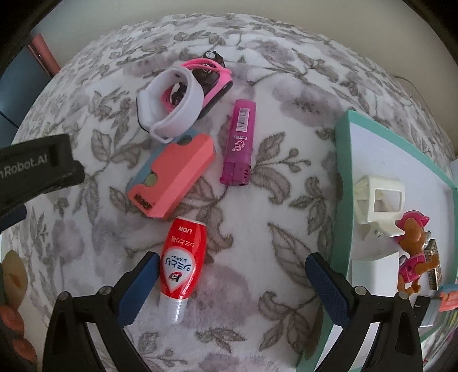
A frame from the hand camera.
the magenta stick seen at <239, 149> grasp width ... 19 millimetres
larger camera distance the magenta stick seen at <239, 149> or the white cap seen at <172, 309> ... The magenta stick
